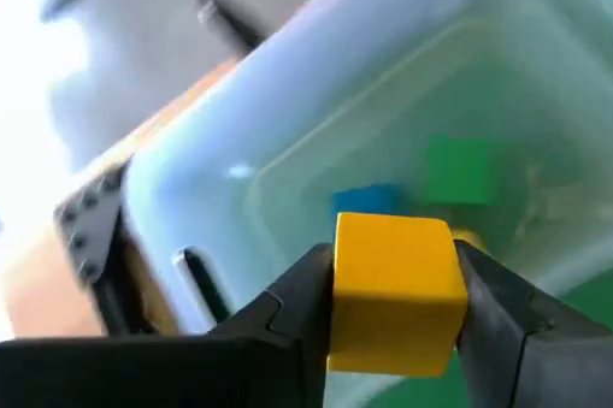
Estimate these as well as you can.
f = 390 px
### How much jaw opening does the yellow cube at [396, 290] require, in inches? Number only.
1.1

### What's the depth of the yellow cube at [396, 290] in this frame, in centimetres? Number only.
8.4

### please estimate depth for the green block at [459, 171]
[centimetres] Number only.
19.5

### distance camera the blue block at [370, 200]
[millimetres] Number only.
204

